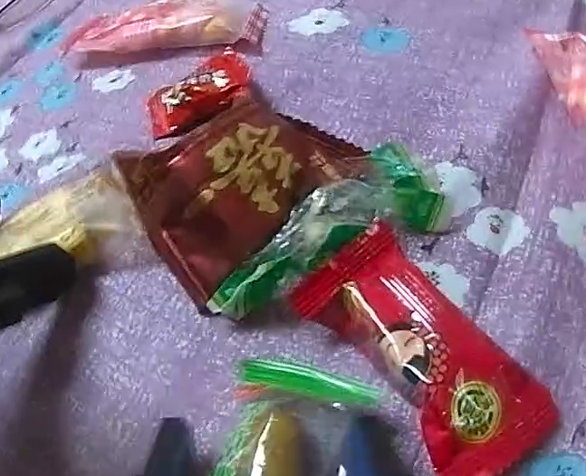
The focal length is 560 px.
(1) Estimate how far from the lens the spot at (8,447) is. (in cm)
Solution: 13.3 cm
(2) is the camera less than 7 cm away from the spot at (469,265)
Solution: no
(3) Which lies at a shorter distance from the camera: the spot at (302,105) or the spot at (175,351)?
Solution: the spot at (175,351)
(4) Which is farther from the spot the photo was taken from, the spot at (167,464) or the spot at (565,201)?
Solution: the spot at (565,201)
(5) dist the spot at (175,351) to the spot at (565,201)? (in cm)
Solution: 12.6 cm
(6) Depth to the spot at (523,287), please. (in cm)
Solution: 14.4 cm
